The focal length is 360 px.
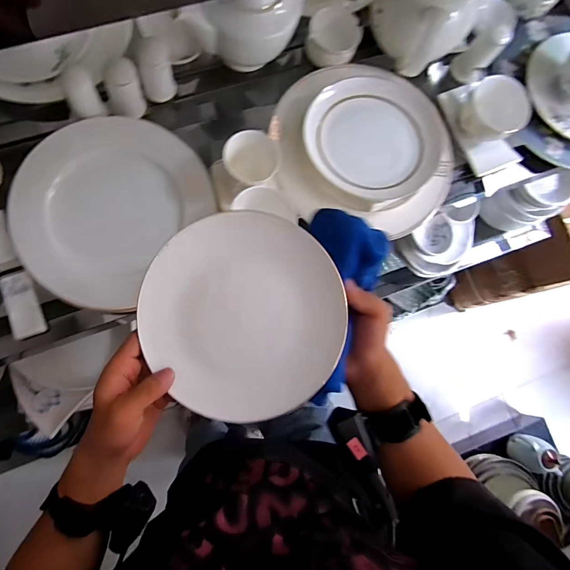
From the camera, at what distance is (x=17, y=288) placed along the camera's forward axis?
1.371ft

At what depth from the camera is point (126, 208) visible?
465 mm

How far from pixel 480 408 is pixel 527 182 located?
1124 mm

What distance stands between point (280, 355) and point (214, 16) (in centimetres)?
44.2

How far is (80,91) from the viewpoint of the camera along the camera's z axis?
45.4 cm

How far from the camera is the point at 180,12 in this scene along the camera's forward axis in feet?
1.499

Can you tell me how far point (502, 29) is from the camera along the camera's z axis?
59.8 cm

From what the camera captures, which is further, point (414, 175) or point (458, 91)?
point (458, 91)

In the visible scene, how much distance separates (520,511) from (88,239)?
1.470 m

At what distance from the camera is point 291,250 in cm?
32.6

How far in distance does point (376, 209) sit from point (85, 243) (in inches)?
15.52

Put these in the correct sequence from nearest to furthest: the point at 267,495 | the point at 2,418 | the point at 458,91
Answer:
the point at 267,495 < the point at 458,91 < the point at 2,418

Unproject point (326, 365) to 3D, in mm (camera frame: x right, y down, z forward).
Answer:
(34, 71, 311)

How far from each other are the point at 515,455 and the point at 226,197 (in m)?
1.475

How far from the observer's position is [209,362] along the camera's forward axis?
0.316 meters

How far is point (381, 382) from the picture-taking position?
0.365m

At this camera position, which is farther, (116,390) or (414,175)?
(414,175)

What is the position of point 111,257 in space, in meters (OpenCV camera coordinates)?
(-0.235, -0.035, 0.458)

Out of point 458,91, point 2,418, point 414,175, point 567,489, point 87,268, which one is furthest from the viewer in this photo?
point 567,489

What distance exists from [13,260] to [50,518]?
315mm

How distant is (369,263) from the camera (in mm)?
333

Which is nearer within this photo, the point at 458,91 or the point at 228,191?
the point at 228,191

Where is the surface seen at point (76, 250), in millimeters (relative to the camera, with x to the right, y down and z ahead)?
(-274, -44, 440)
